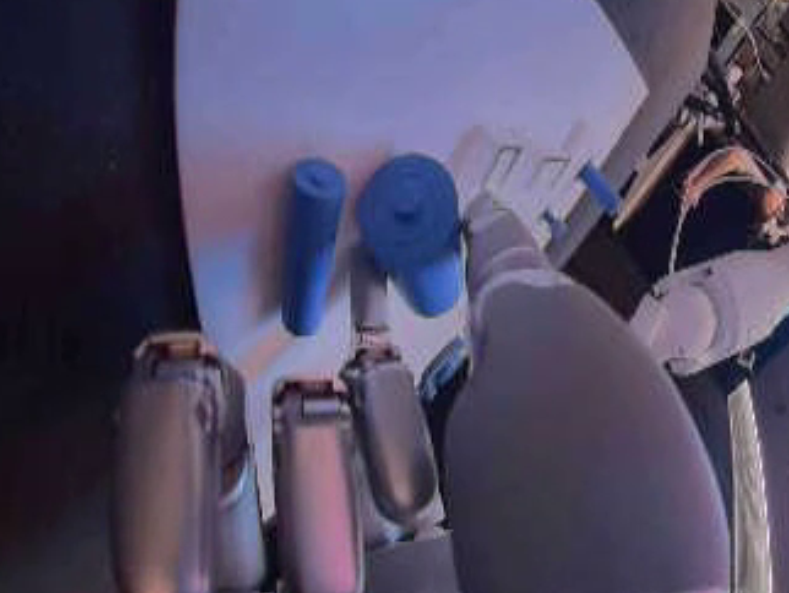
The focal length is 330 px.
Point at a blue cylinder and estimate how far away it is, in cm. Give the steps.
Location: (314, 243)
Edges: (298, 337), (320, 159)
Span in pixels = √((320 − 298)² + (337 − 159)²) = 179 px
Real span ≈ 4.8 cm
Distance from the camera = focal length × real span ÷ span in pixels = 330 × 4.8 ÷ 179 = 8.8 cm
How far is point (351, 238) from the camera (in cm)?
12.1
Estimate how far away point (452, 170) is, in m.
0.14
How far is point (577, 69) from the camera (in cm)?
14.8
